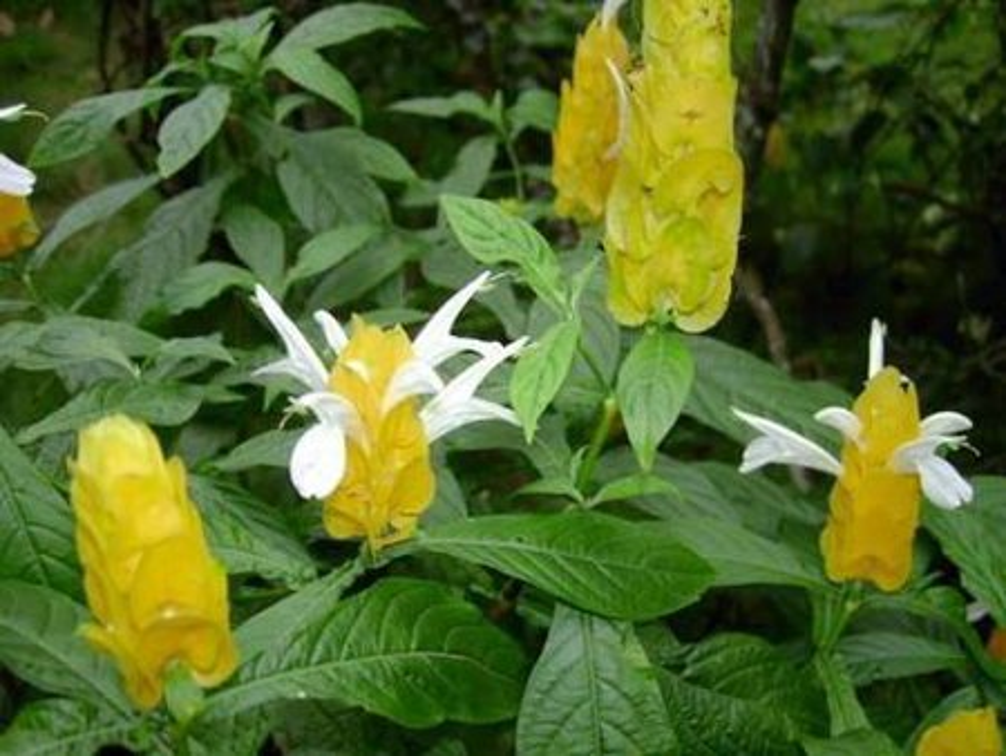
From the lens, the green stem at 598,443 is about 74.8 cm away.
The distance from the camera to point 720,130 is 70.4 cm.
distance from the green leaf at 392,660 to the green stem at 598,443 is roughly 11.9 cm
